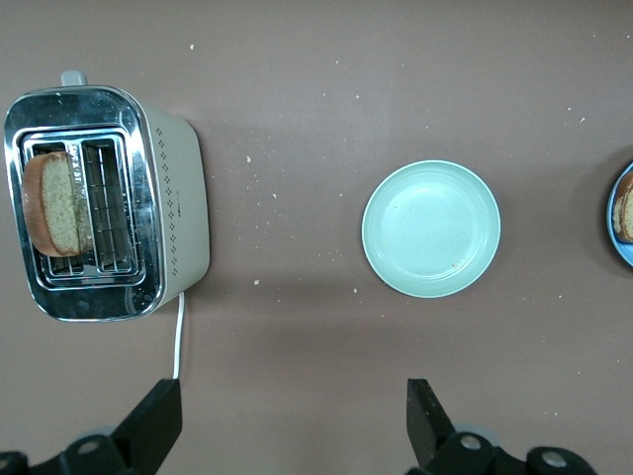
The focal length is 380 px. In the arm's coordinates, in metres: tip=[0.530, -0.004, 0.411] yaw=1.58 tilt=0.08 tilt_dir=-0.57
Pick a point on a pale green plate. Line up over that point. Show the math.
Pale green plate: pixel (431, 222)
Where the gripper would land: (325, 239)
Error right in the picture ≈ 0.157 m
Error up in the picture ≈ 0.024 m
Picture right, in the arm's axes = (cos(yaw), sin(yaw)) = (cos(1.58), sin(1.58)) = (-0.009, 1.000)
Picture up, in the arm's axes = (-sin(yaw), cos(yaw)) = (-1.000, -0.009)
Move = error right · picture right + error up · picture up = 0.157 · (-0.009, 1.000) + 0.024 · (-1.000, -0.009) = (-0.025, 0.157) m
Goal = tip + move = (0.530, -0.004) + (-0.025, 0.157) = (0.505, 0.153) m
Distance to move = √((-0.025)² + 0.157²) = 0.159 m
Lined up already (within 0.02 m)? 0.159 ≥ 0.02, so no
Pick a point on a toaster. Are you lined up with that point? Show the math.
Toaster: pixel (133, 153)
Where the gripper would land: (325, 239)
Error right in the picture ≈ -0.188 m
Error up in the picture ≈ 0.119 m
Picture right, in the arm's axes = (cos(yaw), sin(yaw)) = (cos(1.58), sin(1.58)) = (-0.009, 1.000)
Picture up, in the arm's axes = (-sin(yaw), cos(yaw)) = (-1.000, -0.009)
Move = error right · picture right + error up · picture up = -0.188 · (-0.009, 1.000) + 0.119 · (-1.000, -0.009) = (-0.117, -0.189) m
Goal = tip + move = (0.530, -0.004) + (-0.117, -0.189) = (0.413, -0.193) m
Distance to move = √((-0.117)² + (-0.189)²) = 0.222 m
Lined up (within 0.02 m)? 0.222 ≥ 0.02, so no
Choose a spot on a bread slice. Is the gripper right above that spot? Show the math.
Bread slice: pixel (55, 215)
Where the gripper would land: (325, 239)
Error right in the picture ≈ -0.250 m
Error up in the picture ≈ 0.060 m
Picture right, in the arm's axes = (cos(yaw), sin(yaw)) = (cos(1.58), sin(1.58)) = (-0.009, 1.000)
Picture up, in the arm's axes = (-sin(yaw), cos(yaw)) = (-1.000, -0.009)
Move = error right · picture right + error up · picture up = -0.250 · (-0.009, 1.000) + 0.060 · (-1.000, -0.009) = (-0.058, -0.251) m
Goal = tip + move = (0.530, -0.004) + (-0.058, -0.251) = (0.472, -0.255) m
Distance to move = √((-0.058)² + (-0.251)²) = 0.258 m
Lined up (within 0.02 m)? 0.258 ≥ 0.02, so no
